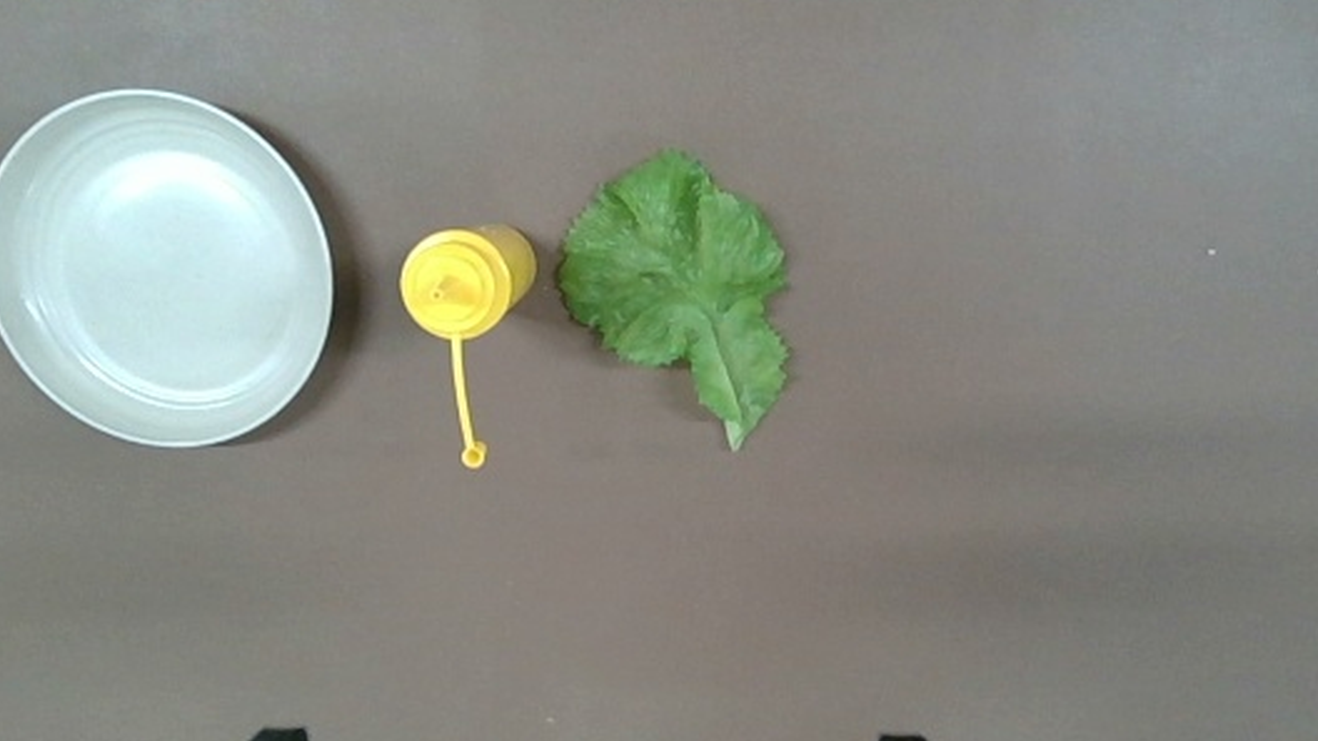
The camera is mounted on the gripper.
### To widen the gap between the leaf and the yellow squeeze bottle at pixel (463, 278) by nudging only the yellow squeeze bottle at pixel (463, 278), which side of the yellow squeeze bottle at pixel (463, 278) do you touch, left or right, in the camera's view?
right

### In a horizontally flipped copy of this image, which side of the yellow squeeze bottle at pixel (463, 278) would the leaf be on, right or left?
left

